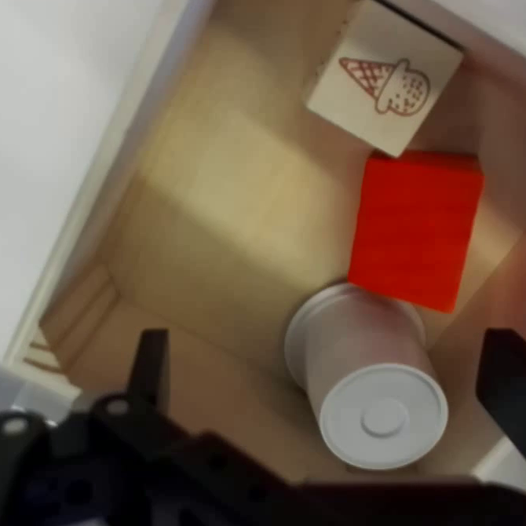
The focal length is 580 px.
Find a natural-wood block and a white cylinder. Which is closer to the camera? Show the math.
Natural-wood block: at (385, 78), depth ~ 15.3 cm
White cylinder: at (381, 416), depth ~ 17.4 cm
Depths: 15.3 < 17.4
Closer: natural-wood block
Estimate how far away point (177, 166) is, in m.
0.20
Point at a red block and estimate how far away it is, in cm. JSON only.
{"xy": [417, 228], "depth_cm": 17.8}
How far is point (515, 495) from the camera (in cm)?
9.3
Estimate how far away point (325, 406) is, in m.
0.17
